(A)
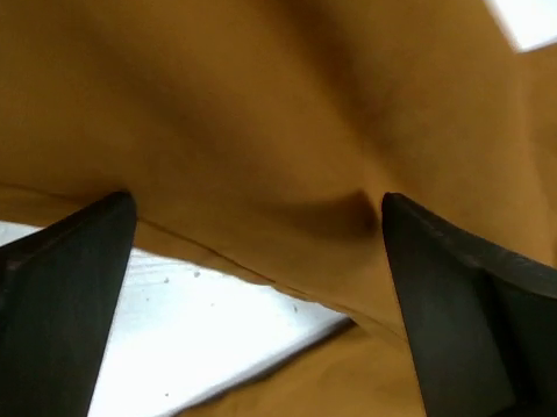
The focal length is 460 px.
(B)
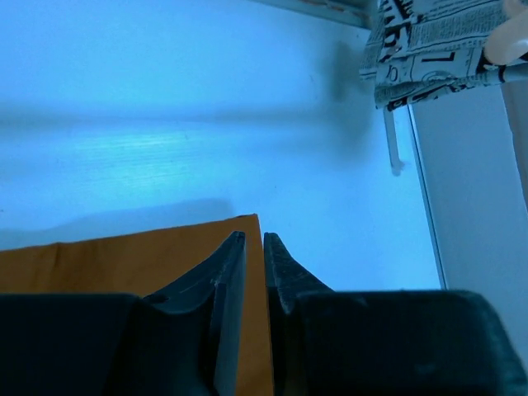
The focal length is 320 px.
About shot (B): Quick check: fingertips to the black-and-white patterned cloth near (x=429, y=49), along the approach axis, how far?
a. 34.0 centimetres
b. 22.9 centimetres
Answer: a
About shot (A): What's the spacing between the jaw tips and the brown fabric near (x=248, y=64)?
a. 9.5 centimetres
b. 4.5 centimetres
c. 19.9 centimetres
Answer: b
